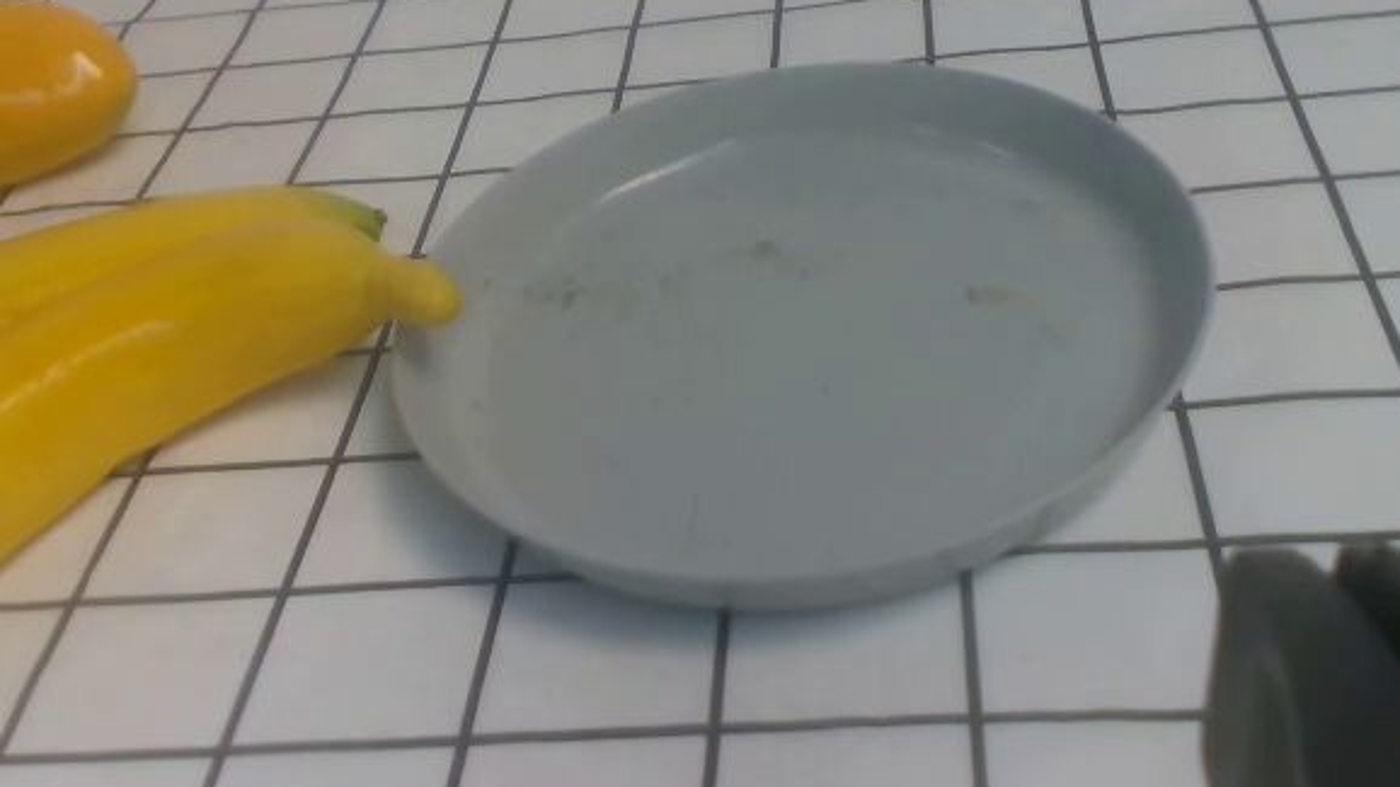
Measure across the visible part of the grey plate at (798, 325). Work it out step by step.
Real span ≈ 18.6 cm
Opposite edges: (397, 406), (1212, 270)
Apparent span = √((1212 − 397)² + (406 − 270)²) = 826 px
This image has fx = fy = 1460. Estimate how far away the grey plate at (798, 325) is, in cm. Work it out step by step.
Distance from the camera = focal length × real span ÷ apparent span = 1460 × 18.6 ÷ 826 = 32.9 cm
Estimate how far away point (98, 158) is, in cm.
48.1
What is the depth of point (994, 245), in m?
0.367
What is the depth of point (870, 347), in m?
0.347
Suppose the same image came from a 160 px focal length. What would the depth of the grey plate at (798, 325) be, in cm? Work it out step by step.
Distance from the camera = focal length × real span ÷ apparent span = 160 × 18.6 ÷ 826 = 3.6 cm
